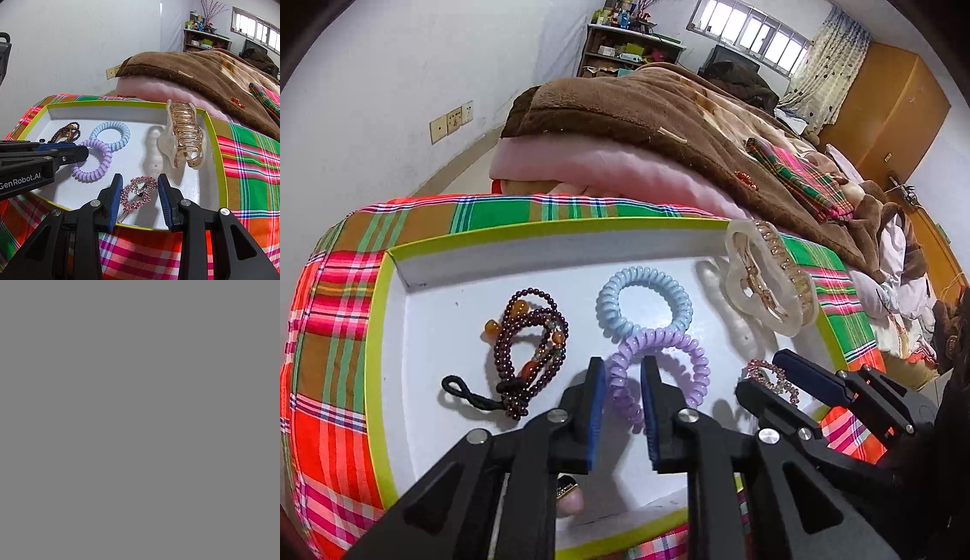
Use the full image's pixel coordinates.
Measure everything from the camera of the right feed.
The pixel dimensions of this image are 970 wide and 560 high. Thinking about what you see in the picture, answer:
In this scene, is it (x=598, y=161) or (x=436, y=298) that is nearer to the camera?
(x=436, y=298)

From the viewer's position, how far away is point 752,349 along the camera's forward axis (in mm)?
162

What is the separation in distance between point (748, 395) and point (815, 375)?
0.046m

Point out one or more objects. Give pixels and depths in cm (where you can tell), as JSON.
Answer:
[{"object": "blanket-heaped bed", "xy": [669, 129], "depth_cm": 29.9}, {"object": "barred window", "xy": [749, 29]}, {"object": "cluttered shelf", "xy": [628, 48]}]

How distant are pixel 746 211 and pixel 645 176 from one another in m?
0.159

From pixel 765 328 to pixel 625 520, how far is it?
0.158 m

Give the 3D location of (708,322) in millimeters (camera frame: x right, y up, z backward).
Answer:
(57, -17, -164)

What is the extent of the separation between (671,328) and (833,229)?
1.837 feet

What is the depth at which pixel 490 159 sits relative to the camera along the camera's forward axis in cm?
99.2

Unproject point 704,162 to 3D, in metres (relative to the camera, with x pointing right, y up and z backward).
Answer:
(0.108, 0.173, -0.299)

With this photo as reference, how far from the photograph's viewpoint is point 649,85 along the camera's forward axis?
0.392 m

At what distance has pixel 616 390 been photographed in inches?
4.69

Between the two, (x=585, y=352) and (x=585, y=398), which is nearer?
(x=585, y=398)

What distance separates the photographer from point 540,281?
14.9 centimetres

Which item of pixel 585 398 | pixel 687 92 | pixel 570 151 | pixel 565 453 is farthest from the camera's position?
pixel 687 92

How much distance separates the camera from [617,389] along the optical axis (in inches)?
4.68

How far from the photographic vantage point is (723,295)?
18.0 centimetres

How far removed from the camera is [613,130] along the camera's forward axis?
27.0 centimetres
